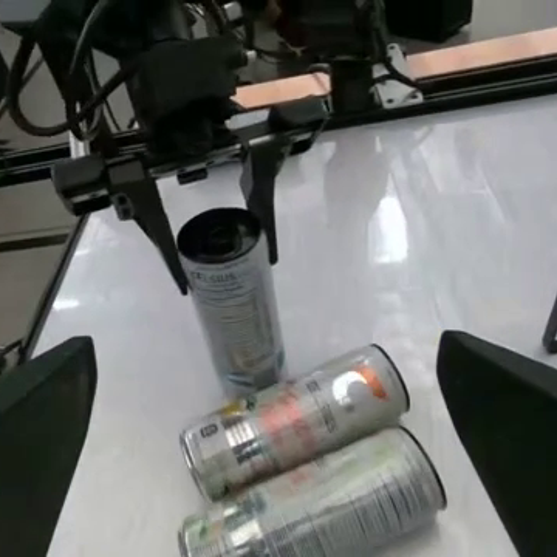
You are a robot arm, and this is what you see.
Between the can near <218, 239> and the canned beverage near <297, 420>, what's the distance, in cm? The segment joining the can near <218, 239> and the canned beverage near <297, 420> has a length of 12.9 cm.
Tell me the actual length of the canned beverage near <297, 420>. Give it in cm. The length of the canned beverage near <297, 420> is about 15.3 cm.
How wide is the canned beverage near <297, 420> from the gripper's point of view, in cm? The estimated width of the canned beverage near <297, 420> is 5.4 cm.
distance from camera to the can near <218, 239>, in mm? The depth of the can near <218, 239> is 313 mm.
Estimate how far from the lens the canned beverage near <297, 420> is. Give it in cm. The camera sees the canned beverage near <297, 420> at a depth of 32.7 cm.
